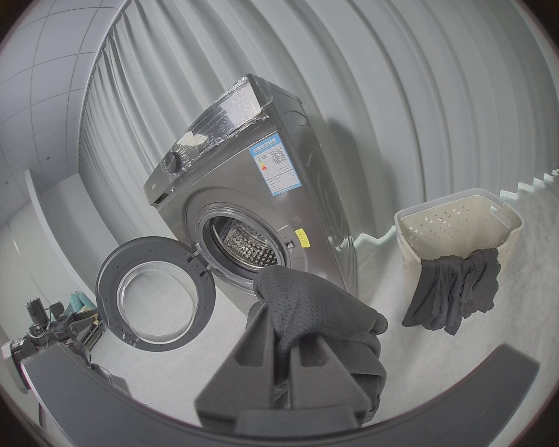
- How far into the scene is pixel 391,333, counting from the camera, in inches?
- 17.8 inches.
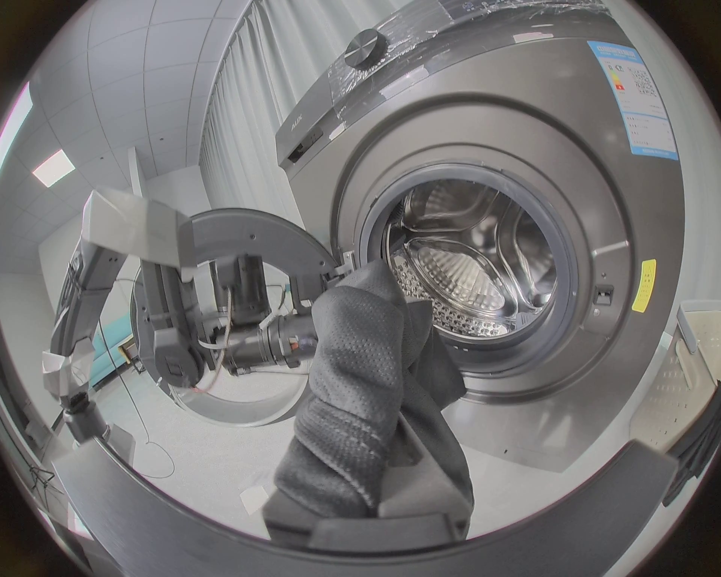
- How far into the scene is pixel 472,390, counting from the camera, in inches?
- 11.6 inches.
